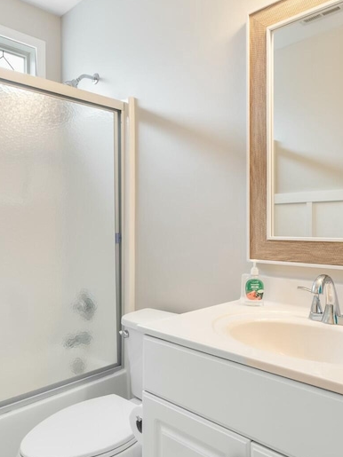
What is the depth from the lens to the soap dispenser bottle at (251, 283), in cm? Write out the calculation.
Edges: (253, 261), (251, 304)
True span across the line of sight: about 14.9 cm
Span in the image = sqrt((253 - 251)^2 + (304 - 261)^2) = 43 px
Focal length: about 380 px
Distance from the camera = focal length * true span / span in the image = 380 * 14.9 / 43 = 131.7 cm
